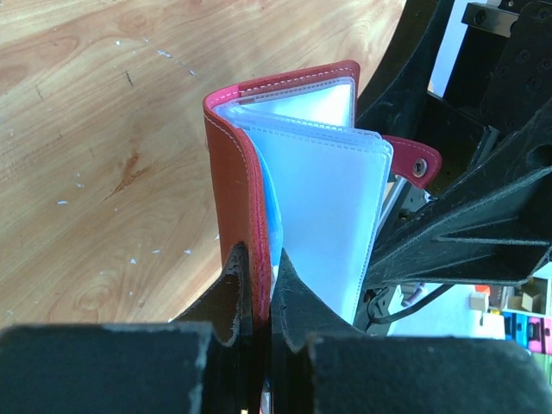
The additional distance from the camera to pixel (x=359, y=318), beyond pixel (x=542, y=33), is 0.237 m.
In camera coordinates, pixel (x=313, y=326) has a depth of 0.076 m.
Relative to the camera, pixel (x=210, y=100) sits at a depth of 0.132 m.
From where the picture was taken, pixel (x=341, y=172) is about 0.135 m away.
Between pixel (x=171, y=260) and pixel (x=308, y=291), the greater distance from the camera belongs to pixel (x=171, y=260).
